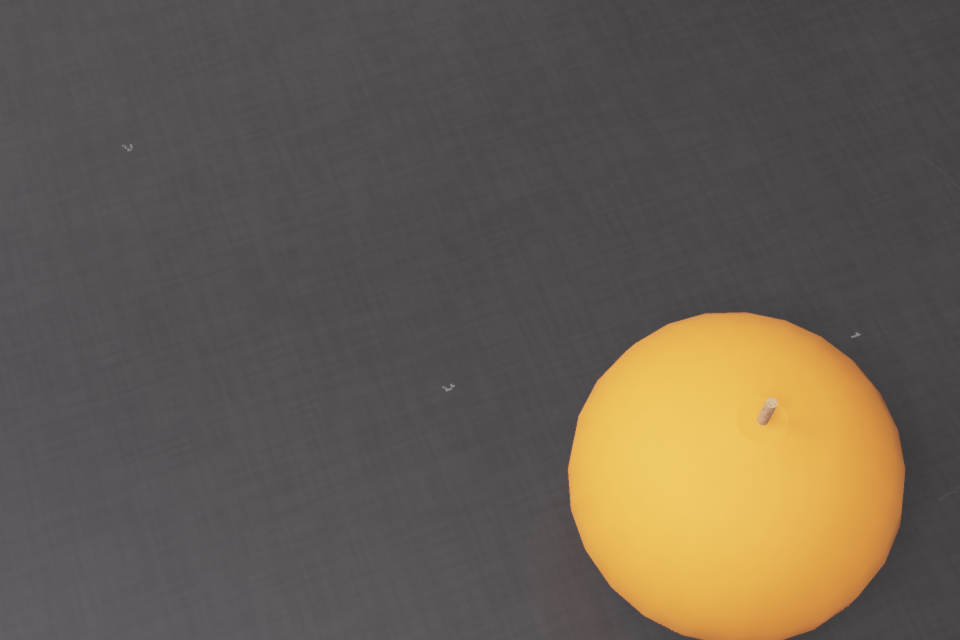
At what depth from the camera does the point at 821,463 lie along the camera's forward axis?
310 millimetres

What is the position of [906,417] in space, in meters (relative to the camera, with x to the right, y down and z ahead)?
(0.117, 0.027, 0.392)

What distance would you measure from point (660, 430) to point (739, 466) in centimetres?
1.9

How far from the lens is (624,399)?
0.326 metres

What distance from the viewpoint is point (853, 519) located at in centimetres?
31.2

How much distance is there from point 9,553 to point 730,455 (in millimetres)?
191

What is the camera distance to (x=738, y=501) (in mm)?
307

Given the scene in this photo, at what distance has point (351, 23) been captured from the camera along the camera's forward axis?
447 millimetres

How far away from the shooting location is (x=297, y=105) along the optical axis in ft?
1.422

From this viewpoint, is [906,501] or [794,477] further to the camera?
[906,501]

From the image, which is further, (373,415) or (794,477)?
(373,415)

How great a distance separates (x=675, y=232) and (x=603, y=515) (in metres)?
0.119

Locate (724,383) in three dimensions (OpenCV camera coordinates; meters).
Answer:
(0.054, 0.014, 0.317)

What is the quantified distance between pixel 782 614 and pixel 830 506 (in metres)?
0.028

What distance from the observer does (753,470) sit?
0.308 m

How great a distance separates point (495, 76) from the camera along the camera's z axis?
0.439 m

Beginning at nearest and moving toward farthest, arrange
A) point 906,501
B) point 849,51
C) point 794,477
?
point 794,477 → point 906,501 → point 849,51

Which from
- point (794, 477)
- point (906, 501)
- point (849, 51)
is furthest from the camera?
point (849, 51)

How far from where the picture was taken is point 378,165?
0.424 metres

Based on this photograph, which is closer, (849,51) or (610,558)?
(610,558)

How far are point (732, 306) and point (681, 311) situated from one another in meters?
0.015

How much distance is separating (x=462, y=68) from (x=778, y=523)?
0.635 ft

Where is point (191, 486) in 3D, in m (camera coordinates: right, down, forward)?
(-0.077, 0.044, 0.380)
